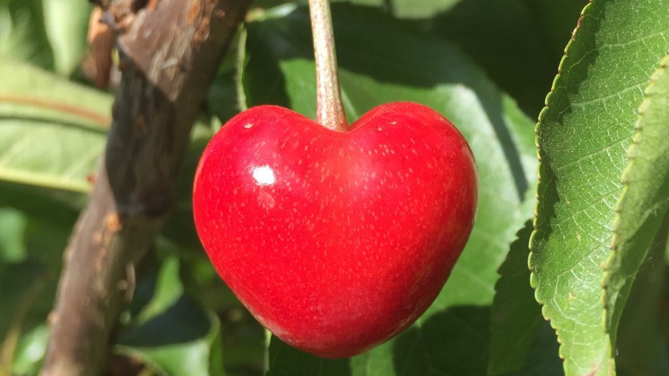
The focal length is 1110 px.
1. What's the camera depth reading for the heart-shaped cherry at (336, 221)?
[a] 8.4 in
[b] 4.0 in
[b] 4.0 in
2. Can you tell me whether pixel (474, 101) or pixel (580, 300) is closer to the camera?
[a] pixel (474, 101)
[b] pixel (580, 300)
[b] pixel (580, 300)
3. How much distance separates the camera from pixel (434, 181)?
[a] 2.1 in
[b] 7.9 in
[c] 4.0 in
[c] 4.0 in
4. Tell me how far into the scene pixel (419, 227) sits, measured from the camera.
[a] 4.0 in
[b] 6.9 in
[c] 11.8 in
[a] 4.0 in
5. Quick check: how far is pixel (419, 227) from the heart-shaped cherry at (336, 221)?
0.3 in
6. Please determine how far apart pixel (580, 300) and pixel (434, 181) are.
0.7 in
